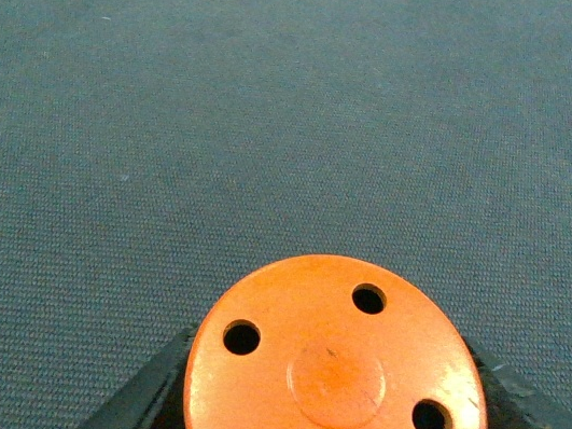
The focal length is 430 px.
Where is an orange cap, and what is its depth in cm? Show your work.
Position in the image: (336, 377)
Edges: (186, 371), (476, 371)
Apparent span = 476 - 186 = 290 px
True span ≈ 5.0 cm
Distance from the camera = focal length × true span / apparent span = 430 × 5.0 / 290 = 7.4 cm
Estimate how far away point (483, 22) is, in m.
0.299
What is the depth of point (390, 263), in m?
0.161
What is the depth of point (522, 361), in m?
0.140
